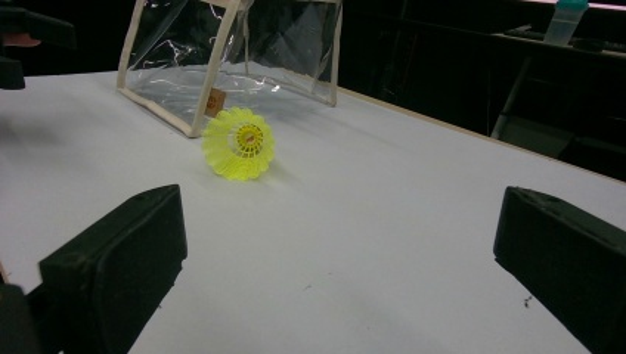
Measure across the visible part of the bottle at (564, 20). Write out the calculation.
Real size ≈ 7.1 cm
Edge pixels: (553, 16), (576, 25)
Size in pixels = √((576 - 553)² + (25 - 16)²) = 25 px
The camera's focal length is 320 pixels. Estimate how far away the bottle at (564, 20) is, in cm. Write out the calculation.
Distance from the camera = focal length × real size / size in pixels = 320 × 7.1 / 25 = 90.9 cm
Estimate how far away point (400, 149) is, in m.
0.395
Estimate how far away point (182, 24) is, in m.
0.419
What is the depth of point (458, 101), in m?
1.774
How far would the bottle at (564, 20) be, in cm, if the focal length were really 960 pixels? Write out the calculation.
Distance from the camera = focal length × real size / size in pixels = 960 × 7.1 / 25 = 272.6 cm
